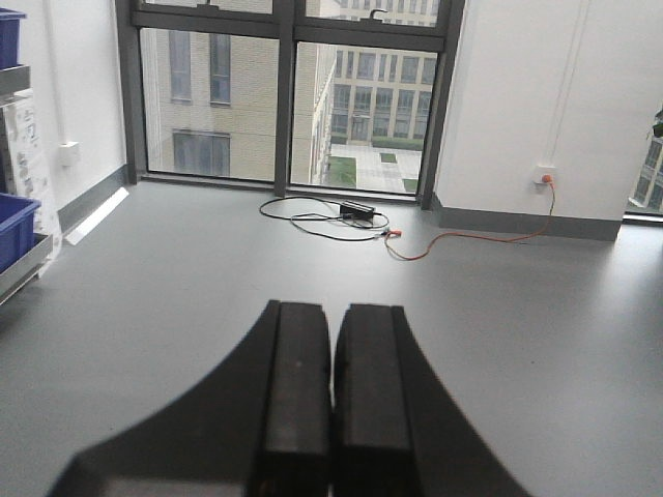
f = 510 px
Query: What depth would a depth sensor at the camera report for the point at x=508, y=232?
Result: 8.4 feet
Query: Could you work out the distance between the point at x=204, y=204 and the point at x=99, y=385?
Result: 4.0 feet
Query: Depth check: which is nearer the camera, the point at x=99, y=385 or the point at x=204, y=204?
Result: the point at x=99, y=385
Query: Taking depth into account, what's the distance between the point at x=633, y=415 and the point at x=171, y=126?
Result: 7.8 feet
Query: what is distance of the point at x=24, y=127 to the camera
Result: 5.9 feet
Query: i need the depth for the point at x=114, y=103
Result: 8.2 feet
